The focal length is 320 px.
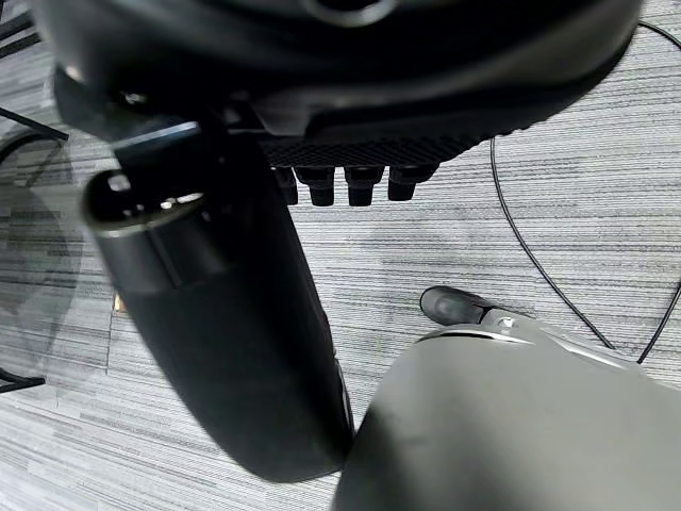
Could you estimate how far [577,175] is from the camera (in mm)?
540

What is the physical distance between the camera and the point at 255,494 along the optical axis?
0.675 m

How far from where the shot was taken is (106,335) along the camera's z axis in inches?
33.41

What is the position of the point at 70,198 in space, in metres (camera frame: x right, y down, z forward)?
(-0.799, -0.202, 0.954)

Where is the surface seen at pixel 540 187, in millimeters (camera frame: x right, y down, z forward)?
(345, -136, 555)

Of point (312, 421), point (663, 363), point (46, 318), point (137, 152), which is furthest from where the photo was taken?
point (46, 318)

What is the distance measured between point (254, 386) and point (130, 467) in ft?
3.240

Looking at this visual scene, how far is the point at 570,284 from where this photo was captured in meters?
0.537

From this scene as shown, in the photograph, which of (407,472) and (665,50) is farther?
(665,50)

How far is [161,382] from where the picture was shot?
777mm

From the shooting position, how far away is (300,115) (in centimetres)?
5.6

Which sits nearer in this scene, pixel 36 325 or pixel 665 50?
pixel 665 50

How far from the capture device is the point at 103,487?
0.801 meters

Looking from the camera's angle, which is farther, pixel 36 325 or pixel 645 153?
pixel 36 325

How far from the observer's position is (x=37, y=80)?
3.560 ft

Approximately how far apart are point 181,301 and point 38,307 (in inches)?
49.76

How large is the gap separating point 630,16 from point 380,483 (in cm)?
10.5

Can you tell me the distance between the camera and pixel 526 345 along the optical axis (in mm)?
123

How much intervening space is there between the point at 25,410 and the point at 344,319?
3.353 ft

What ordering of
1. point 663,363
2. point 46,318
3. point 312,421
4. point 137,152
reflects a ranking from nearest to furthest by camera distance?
point 137,152 < point 312,421 < point 663,363 < point 46,318

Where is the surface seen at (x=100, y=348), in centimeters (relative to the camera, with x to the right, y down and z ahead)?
(-63.3, 21.7, 85.1)

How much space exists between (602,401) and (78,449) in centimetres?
116.0

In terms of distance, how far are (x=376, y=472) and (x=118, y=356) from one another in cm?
96.1
